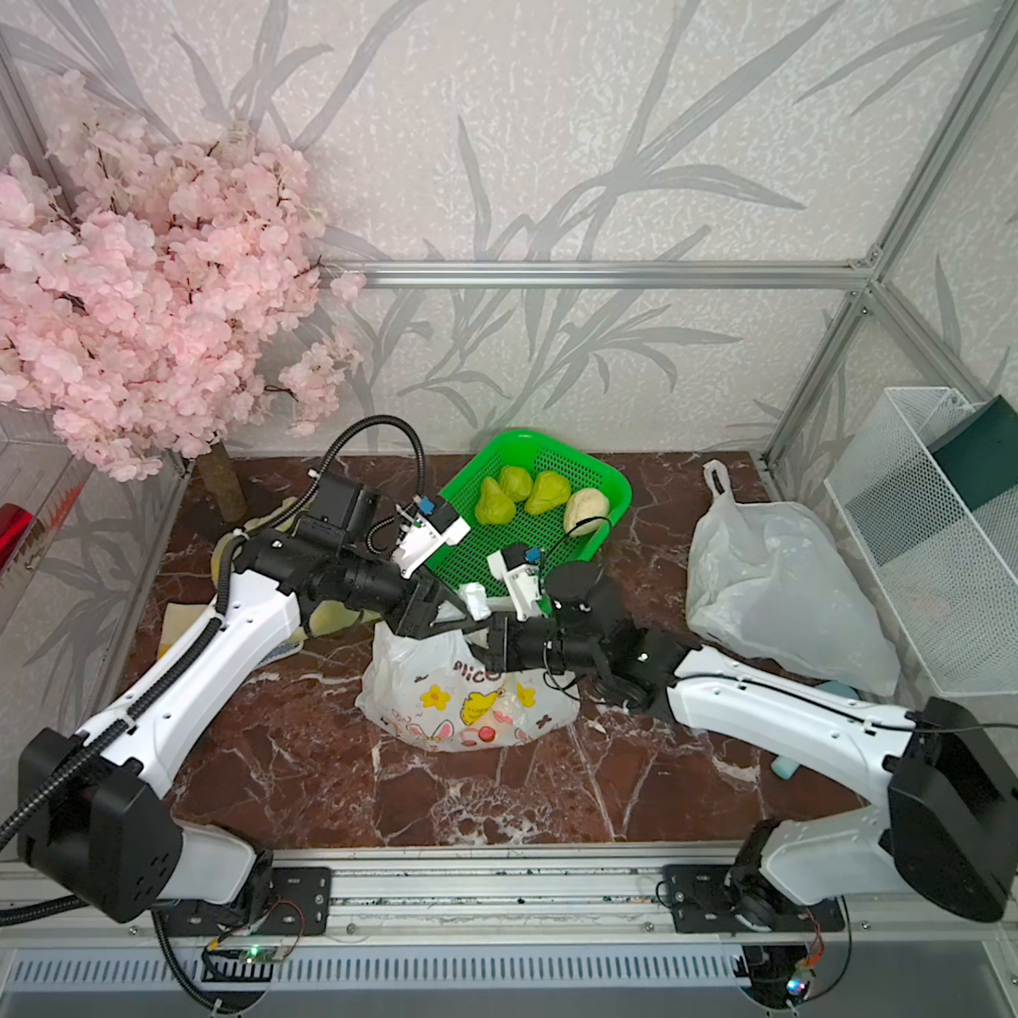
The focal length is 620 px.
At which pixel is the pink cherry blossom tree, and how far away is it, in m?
(148, 297), 0.732 m
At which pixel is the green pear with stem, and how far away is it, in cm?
(493, 508), 107.1 cm
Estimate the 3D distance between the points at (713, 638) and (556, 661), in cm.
38.0
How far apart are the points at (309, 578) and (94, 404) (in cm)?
37.7
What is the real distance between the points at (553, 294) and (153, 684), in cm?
83.1
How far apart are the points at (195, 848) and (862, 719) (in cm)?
55.3
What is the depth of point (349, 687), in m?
0.927
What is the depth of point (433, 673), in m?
0.749
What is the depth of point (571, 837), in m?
0.800
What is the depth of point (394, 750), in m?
0.871
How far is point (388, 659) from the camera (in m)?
0.805
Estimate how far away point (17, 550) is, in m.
0.641
